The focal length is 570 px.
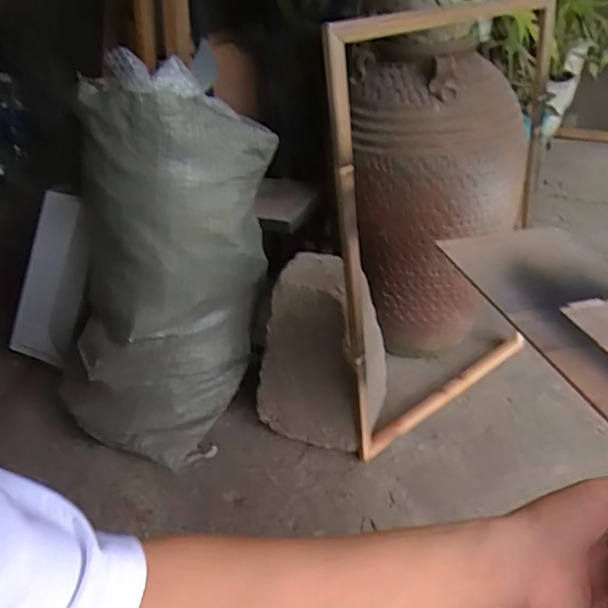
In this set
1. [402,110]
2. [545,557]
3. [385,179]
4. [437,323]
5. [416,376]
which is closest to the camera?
[545,557]

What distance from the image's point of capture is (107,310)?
3.287 feet

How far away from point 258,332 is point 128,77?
63.7 cm

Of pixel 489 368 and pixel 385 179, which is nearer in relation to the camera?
pixel 385 179

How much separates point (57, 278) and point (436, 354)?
0.784 m

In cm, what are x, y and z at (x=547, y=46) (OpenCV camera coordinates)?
(40.9, -43.2, 95.7)

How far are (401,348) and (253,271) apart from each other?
1.286 ft

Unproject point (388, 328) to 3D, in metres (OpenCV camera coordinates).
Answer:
(0.175, 0.051, 1.184)

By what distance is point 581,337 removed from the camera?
58.0 centimetres

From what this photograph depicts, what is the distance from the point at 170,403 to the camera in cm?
101.8

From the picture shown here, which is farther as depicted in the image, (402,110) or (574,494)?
(402,110)

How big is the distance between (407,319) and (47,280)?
2.368 ft

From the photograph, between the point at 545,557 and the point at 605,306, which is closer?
the point at 545,557

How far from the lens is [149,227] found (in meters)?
0.859

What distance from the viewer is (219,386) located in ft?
3.446

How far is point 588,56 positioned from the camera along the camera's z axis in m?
1.868

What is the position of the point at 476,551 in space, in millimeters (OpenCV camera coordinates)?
(106, 152, 351)

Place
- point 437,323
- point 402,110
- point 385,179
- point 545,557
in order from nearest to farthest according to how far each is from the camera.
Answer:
point 545,557
point 402,110
point 385,179
point 437,323

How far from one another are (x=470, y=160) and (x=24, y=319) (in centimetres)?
94.0

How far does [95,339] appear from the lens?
1.023m

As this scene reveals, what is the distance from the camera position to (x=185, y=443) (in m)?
1.038

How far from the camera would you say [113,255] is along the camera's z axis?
940mm

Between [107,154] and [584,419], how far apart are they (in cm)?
93.5
